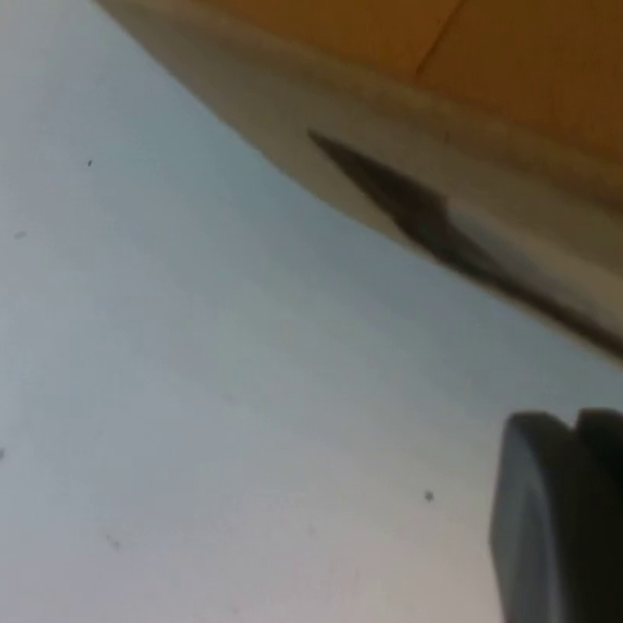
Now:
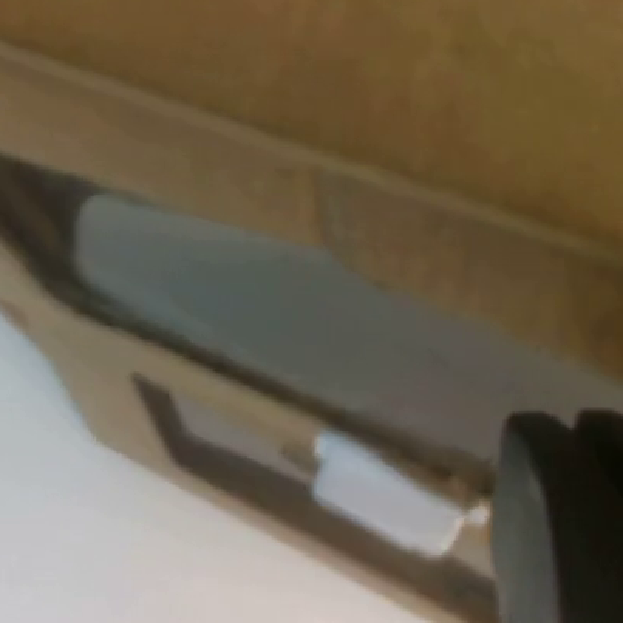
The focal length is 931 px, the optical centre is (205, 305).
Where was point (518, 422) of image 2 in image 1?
on the gripper
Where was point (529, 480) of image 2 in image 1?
on the gripper
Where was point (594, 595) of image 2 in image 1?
on the gripper
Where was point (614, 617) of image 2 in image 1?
on the gripper
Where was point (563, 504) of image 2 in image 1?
on the gripper
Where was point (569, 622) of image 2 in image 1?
on the gripper
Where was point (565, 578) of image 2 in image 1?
on the gripper
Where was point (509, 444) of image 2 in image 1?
on the gripper
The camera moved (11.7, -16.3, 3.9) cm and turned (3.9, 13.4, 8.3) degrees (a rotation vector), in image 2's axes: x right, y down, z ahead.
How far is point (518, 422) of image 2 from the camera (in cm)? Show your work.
In image 1: it moves with the camera, so can't triangulate
Estimated depth ≈ 11.3 cm
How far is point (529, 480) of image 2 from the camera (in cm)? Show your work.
In image 1: it moves with the camera, so can't triangulate
Estimated depth ≈ 10.2 cm
